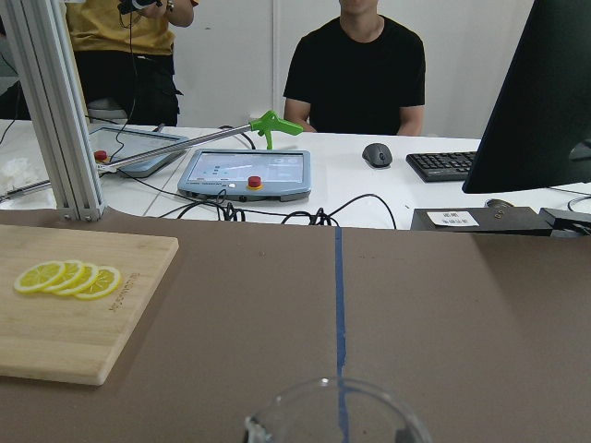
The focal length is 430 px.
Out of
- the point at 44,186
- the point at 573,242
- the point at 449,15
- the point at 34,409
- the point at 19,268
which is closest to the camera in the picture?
the point at 34,409

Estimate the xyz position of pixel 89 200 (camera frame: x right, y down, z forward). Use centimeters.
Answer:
(-31.1, -2.9, 64.1)

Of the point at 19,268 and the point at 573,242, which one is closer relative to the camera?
the point at 19,268

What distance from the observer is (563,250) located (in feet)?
2.096

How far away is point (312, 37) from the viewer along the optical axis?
58.04 inches

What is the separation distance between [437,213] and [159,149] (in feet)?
2.124

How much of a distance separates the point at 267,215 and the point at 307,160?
0.234 meters

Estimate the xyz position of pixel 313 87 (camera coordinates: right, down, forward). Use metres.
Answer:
(0.059, -0.465, 1.495)

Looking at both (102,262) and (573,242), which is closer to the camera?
(102,262)

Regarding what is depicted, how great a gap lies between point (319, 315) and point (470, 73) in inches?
90.56

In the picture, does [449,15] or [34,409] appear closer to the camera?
[34,409]

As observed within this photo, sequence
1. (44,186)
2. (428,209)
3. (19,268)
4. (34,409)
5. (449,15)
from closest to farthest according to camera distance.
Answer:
(34,409) < (19,268) < (428,209) < (44,186) < (449,15)

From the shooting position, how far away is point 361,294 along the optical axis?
546 millimetres

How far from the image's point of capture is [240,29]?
2299mm

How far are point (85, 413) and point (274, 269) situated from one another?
0.274 meters

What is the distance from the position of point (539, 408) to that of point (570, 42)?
0.472 metres

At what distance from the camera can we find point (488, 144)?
654 millimetres

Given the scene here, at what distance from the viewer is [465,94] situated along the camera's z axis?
8.044 ft

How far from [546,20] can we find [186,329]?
589 millimetres

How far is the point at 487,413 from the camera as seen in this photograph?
408 mm

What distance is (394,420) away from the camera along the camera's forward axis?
15.32 inches

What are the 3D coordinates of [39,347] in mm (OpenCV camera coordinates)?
(-265, 131, 439)

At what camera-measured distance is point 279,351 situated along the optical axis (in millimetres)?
466
